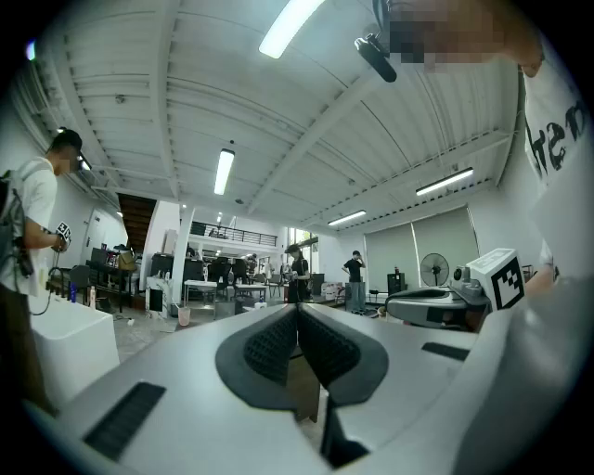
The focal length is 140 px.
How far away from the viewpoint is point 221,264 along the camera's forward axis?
11.783 ft

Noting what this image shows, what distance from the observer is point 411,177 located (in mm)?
2249

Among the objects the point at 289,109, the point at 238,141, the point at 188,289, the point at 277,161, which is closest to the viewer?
the point at 289,109

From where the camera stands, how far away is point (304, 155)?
224.1 centimetres

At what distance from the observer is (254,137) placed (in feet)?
6.105

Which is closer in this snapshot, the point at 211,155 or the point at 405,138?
the point at 405,138

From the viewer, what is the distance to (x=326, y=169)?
2.563 metres

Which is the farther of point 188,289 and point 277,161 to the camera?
point 188,289

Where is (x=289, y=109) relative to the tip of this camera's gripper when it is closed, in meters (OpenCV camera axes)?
(-0.101, -1.658, 1.327)

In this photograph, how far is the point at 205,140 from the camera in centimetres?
178.9

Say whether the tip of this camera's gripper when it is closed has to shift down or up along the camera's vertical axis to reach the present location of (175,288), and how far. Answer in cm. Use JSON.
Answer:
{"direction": "down", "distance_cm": 123.2}

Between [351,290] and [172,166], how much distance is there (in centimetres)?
568.1

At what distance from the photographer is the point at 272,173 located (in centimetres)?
269.0

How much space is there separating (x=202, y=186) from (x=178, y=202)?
3.188 feet

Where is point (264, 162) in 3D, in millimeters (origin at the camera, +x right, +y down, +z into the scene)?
(-599, -1338, 2409)

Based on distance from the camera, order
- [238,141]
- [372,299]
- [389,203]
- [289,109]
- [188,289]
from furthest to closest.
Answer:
[372,299] → [389,203] → [188,289] → [238,141] → [289,109]

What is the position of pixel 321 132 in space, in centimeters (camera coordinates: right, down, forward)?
(32.9, -134.6, 158.9)

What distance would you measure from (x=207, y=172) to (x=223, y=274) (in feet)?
8.627

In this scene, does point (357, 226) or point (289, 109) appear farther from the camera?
point (357, 226)

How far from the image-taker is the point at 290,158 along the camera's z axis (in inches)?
81.95

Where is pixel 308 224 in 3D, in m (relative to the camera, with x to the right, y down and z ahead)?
(0.436, -0.390, 5.017)

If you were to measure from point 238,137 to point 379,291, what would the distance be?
6.040 meters

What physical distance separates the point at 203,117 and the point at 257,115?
78.0cm

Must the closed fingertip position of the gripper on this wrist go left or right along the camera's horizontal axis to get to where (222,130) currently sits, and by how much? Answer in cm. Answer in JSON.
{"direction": "left", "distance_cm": 110.8}

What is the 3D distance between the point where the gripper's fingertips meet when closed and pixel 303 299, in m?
2.688

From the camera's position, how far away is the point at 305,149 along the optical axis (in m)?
1.887

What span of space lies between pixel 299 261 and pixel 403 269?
397.4 centimetres
